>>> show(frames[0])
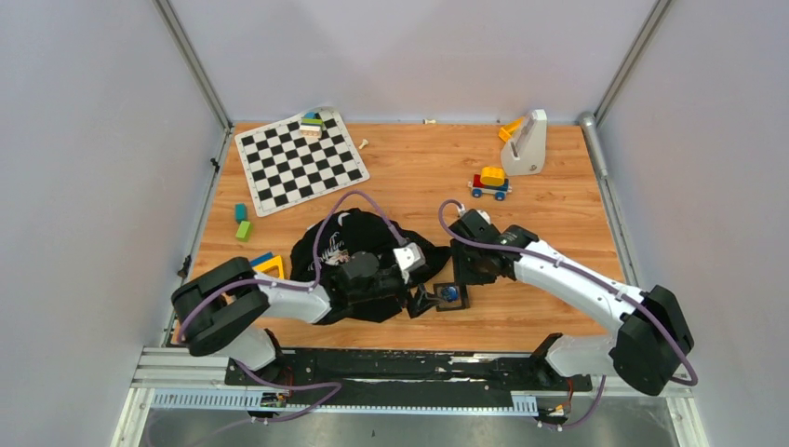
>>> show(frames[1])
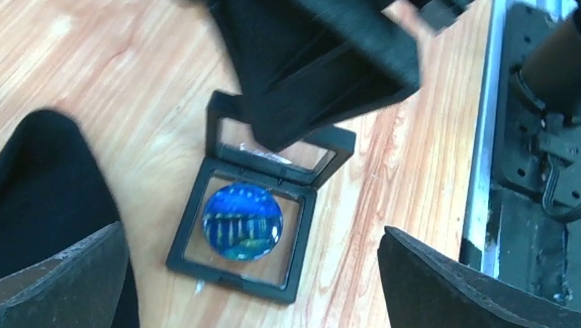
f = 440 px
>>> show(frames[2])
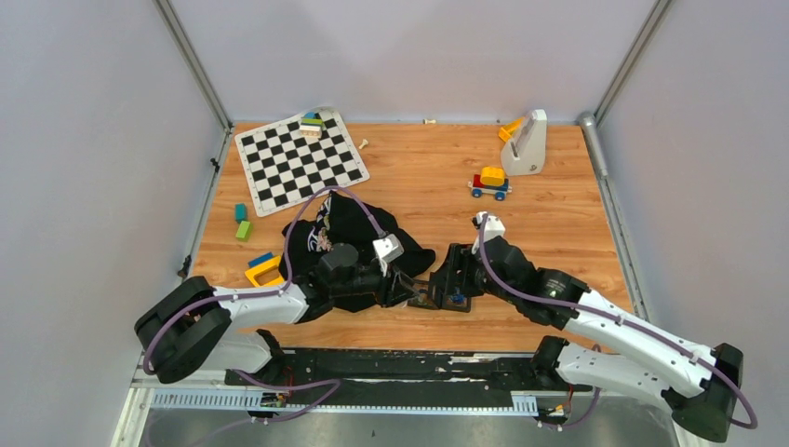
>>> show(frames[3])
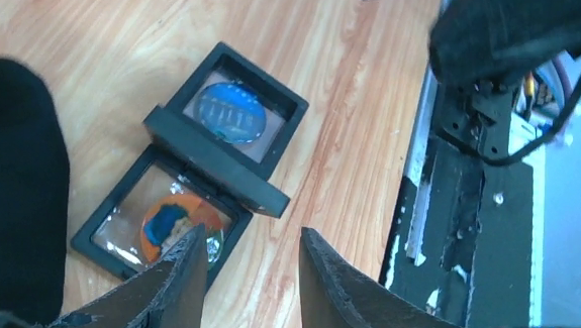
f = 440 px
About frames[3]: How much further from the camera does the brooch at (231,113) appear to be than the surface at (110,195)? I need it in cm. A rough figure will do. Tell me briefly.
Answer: Approximately 4 cm.
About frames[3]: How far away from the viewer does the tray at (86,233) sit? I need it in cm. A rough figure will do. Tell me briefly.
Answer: Approximately 20 cm.
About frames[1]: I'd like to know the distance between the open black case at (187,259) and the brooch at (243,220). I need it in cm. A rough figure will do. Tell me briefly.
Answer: Approximately 4 cm.
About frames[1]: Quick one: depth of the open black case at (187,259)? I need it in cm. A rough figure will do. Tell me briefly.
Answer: 22 cm, roughly.
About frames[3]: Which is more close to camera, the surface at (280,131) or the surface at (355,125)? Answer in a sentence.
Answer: That would be the surface at (280,131).
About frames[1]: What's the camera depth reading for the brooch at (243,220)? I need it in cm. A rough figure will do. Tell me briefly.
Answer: 23 cm, roughly.
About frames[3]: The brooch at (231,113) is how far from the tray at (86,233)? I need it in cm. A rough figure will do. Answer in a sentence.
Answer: They're about 11 cm apart.
